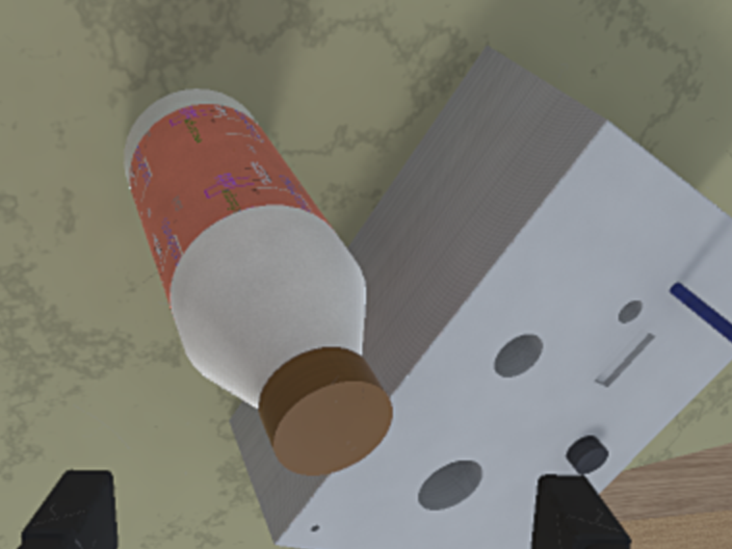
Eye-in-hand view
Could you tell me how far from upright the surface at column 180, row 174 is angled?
about 0 degrees

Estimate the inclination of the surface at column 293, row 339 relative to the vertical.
about 24 degrees

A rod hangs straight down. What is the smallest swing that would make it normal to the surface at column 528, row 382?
about 1 degree

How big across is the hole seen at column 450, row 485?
about 3 cm

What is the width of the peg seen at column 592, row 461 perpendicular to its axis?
about 2 cm

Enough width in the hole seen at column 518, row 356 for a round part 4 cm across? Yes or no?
no

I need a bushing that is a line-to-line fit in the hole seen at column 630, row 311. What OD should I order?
about 1 cm

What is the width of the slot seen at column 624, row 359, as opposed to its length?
about 1 cm

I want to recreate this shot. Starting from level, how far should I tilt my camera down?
about 49 degrees

